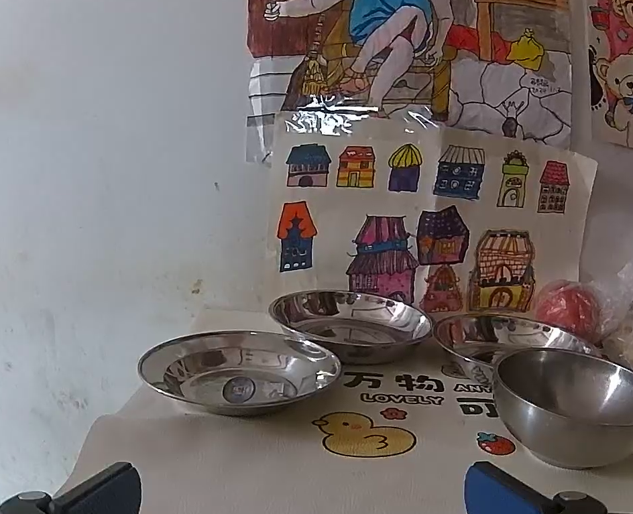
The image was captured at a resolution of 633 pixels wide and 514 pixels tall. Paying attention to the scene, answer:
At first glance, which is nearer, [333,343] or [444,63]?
[333,343]

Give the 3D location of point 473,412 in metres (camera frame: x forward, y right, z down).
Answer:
(0.360, 0.122, 0.116)

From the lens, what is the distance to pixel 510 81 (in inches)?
20.72

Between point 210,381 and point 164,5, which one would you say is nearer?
point 210,381

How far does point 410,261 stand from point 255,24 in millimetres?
324

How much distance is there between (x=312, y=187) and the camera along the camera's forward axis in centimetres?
56.0

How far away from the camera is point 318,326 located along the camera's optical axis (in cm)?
50.7

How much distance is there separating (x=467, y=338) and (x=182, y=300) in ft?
1.106

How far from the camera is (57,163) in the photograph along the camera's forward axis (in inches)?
22.74

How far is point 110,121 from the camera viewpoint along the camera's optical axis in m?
0.564

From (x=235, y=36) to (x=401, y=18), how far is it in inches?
7.35

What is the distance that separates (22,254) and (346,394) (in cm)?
49.3

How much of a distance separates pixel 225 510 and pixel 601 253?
527mm

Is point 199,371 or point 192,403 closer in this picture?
point 192,403

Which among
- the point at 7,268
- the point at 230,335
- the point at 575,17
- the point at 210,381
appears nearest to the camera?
the point at 210,381

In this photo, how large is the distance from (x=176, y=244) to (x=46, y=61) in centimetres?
31.1

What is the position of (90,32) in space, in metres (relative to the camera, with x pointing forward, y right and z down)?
(0.545, -0.278, -0.297)

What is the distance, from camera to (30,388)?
640 millimetres

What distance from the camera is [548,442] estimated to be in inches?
10.30

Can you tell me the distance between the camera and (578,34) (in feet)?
1.666

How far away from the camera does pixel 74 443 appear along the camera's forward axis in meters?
0.650

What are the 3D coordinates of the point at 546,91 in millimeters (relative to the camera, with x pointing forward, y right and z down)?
(523, 266, -203)

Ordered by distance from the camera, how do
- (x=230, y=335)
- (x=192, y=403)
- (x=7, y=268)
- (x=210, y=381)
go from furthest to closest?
(x=7, y=268)
(x=230, y=335)
(x=210, y=381)
(x=192, y=403)
